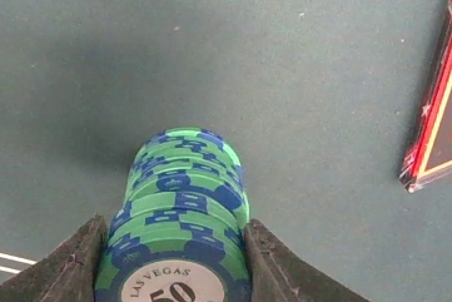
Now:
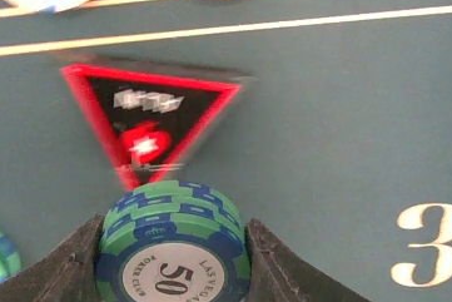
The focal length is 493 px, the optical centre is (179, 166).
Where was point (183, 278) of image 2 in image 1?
moved
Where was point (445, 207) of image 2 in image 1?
out of view
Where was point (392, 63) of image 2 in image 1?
out of view
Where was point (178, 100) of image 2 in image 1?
out of view
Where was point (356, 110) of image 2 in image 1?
out of view
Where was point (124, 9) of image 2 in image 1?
out of view
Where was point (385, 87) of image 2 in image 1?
out of view
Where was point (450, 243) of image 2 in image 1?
out of view
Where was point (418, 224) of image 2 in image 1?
out of view
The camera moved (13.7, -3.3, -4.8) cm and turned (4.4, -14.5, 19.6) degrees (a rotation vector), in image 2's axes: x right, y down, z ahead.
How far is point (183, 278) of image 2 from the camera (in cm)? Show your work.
In image 1: it moved, so can't triangulate
Depth ≈ 12.3 cm
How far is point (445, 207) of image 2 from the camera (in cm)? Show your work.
In image 1: out of view, so can't triangulate
Depth ≈ 19.9 cm
